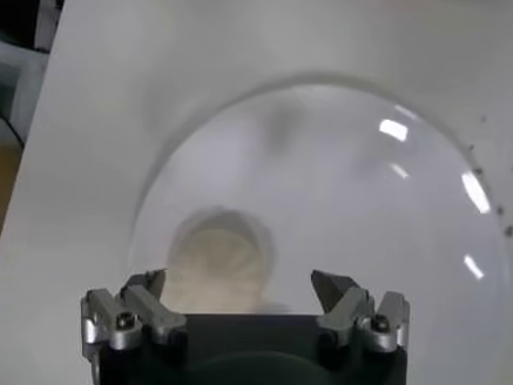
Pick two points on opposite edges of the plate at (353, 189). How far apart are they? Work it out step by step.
Real size ≈ 31.3 cm
Edge pixels: (179, 147), (508, 299)
Size in the image = sqrt((508 - 179)^2 + (299 - 147)^2) = 362 px
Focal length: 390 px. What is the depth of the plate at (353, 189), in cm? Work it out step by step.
Depth = focal length * real size / size in the image = 390 * 31.3 / 362 = 33.7 cm
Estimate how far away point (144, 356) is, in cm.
13.9
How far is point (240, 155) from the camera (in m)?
0.334
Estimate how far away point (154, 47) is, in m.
0.354
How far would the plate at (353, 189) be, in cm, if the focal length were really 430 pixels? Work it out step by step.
Depth = focal length * real size / size in the image = 430 * 31.3 / 362 = 37.2 cm
